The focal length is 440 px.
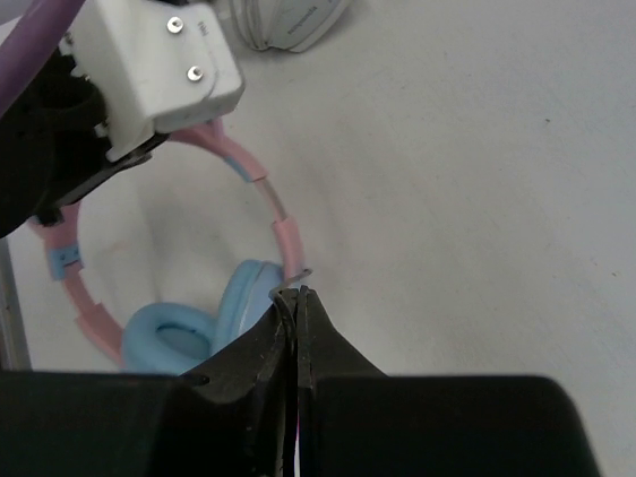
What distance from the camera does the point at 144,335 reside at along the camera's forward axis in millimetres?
304

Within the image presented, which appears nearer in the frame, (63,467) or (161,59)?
(63,467)

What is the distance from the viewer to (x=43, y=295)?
43.0 centimetres

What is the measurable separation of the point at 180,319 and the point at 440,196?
24.6 cm

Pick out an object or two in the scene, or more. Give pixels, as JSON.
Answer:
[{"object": "pink headband", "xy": [263, 187]}]

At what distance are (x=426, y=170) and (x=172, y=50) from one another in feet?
0.943

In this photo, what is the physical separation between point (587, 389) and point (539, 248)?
115mm

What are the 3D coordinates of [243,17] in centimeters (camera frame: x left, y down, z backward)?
(7.2, -21.7, -43.6)

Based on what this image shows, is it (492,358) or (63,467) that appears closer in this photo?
(63,467)

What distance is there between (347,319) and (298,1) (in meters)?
0.306

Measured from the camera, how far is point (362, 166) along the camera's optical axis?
426 millimetres

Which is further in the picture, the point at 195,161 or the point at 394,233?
the point at 195,161

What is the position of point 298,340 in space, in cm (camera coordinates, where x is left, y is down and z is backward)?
(0.4, 2.2, -9.5)

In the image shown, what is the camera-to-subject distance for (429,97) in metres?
0.443

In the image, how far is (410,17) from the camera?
48.7 cm

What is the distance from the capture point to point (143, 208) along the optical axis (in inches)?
17.71

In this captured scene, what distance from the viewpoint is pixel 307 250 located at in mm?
403

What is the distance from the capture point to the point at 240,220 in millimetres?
426
